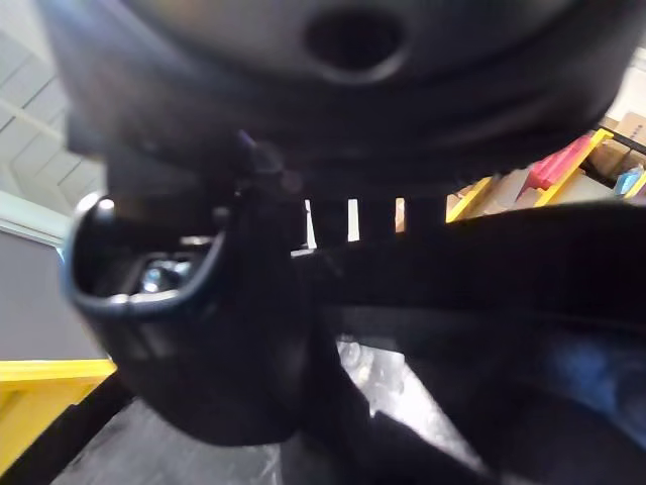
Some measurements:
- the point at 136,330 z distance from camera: 0.055 metres.
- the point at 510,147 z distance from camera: 0.063 metres.
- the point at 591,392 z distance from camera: 0.074 metres.
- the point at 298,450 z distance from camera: 0.090 metres.
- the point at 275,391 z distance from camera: 0.069 metres.
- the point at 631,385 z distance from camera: 0.067 metres.
